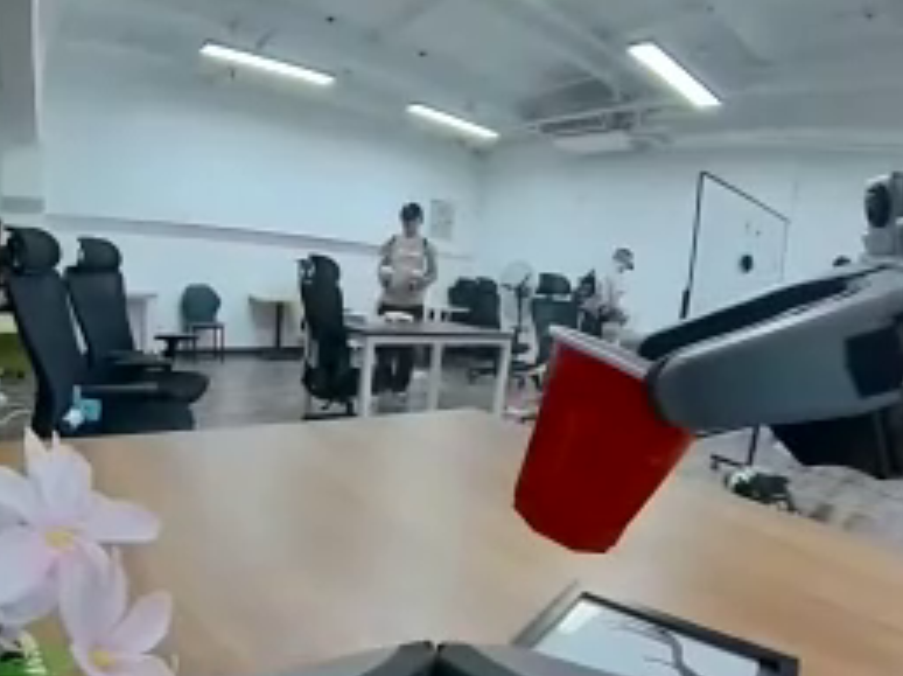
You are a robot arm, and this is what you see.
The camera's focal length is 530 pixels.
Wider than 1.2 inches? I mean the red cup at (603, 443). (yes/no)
yes

